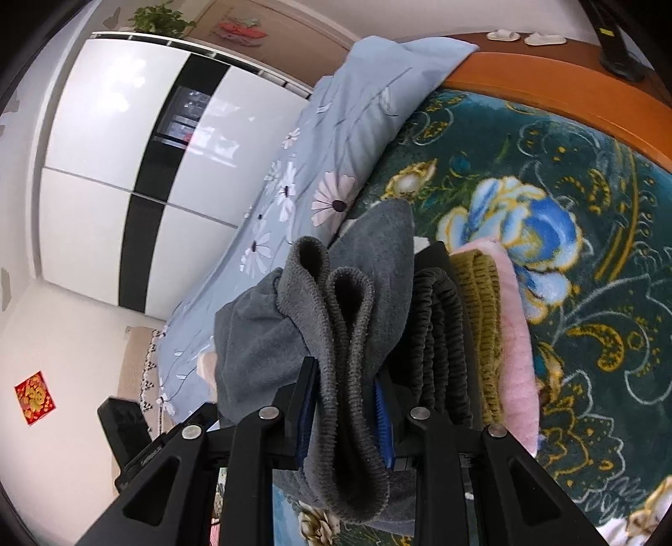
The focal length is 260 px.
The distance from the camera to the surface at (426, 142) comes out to 39.3 cm.
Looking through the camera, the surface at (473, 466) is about 6.4 cm away.
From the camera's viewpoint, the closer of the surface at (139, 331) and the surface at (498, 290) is the surface at (498, 290).
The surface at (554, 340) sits 18.9 cm from the camera.
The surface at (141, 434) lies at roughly 20.8 cm from the camera.
